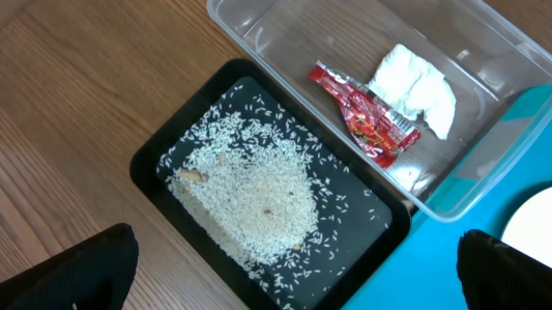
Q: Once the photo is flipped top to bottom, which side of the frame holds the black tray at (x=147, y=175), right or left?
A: Left.
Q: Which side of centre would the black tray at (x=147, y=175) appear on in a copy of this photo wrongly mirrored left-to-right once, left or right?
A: Right.
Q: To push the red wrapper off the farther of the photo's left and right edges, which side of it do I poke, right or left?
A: Right.
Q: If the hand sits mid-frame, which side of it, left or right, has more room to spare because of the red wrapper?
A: Left.
